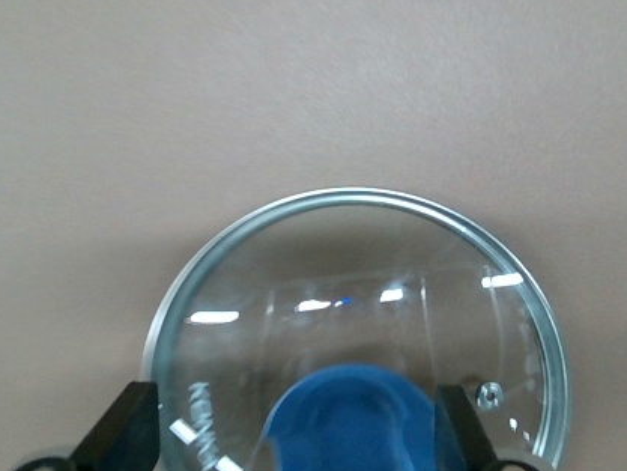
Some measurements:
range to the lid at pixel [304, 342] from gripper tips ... 7.4cm
